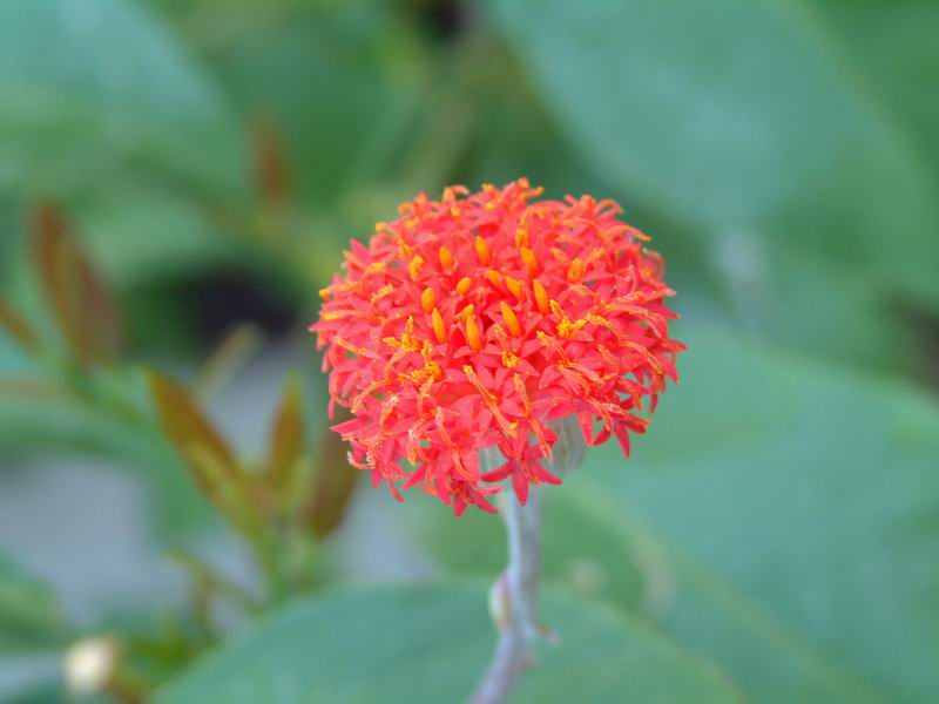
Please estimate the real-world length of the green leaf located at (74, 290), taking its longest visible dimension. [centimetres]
Around 1.8 cm long.

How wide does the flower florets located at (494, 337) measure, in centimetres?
The flower florets located at (494, 337): about 2.8 cm.

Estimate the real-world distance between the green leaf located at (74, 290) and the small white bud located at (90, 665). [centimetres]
I get 4.1 cm.

